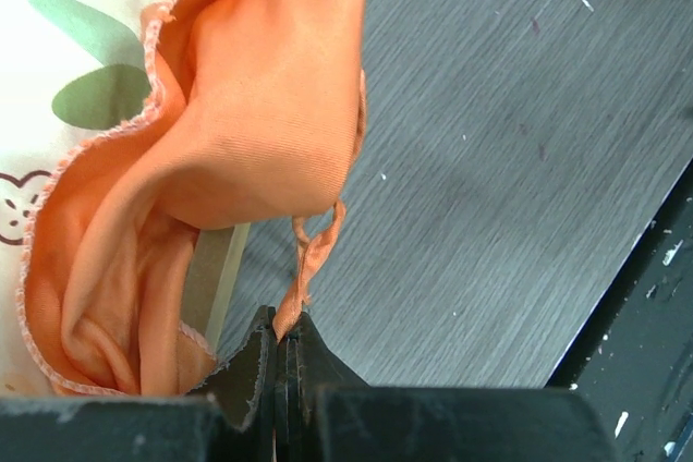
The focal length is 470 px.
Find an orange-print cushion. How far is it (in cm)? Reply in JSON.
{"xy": [234, 153], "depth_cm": 9.3}
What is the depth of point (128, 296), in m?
0.12
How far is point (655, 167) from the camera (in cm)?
25.7
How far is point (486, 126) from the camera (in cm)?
25.2
